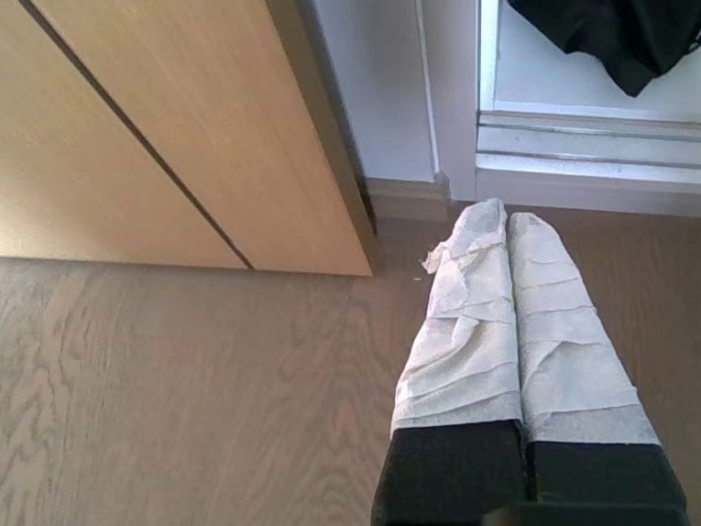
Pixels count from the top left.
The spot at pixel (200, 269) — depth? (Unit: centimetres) 79.6 centimetres
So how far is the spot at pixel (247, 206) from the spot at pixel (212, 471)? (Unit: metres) 0.308 metres
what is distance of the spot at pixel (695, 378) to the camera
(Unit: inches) 24.9 inches
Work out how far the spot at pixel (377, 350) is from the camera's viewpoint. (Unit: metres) 0.716 metres
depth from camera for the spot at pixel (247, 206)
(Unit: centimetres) 60.2 centimetres
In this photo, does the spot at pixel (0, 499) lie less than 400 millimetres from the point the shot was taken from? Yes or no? no
